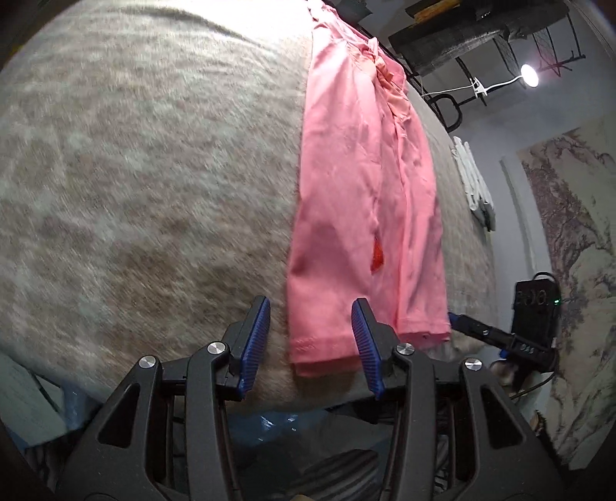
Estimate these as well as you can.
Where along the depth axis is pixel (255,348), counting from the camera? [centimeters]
Approx. 8.6 cm
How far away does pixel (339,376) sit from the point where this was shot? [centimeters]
Approx. 14.3 cm
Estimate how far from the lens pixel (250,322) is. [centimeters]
Approx. 9.5 cm
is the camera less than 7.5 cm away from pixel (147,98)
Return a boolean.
False
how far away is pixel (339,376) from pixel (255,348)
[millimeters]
Approx. 86 mm
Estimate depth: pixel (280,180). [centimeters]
Approx. 15.7 cm
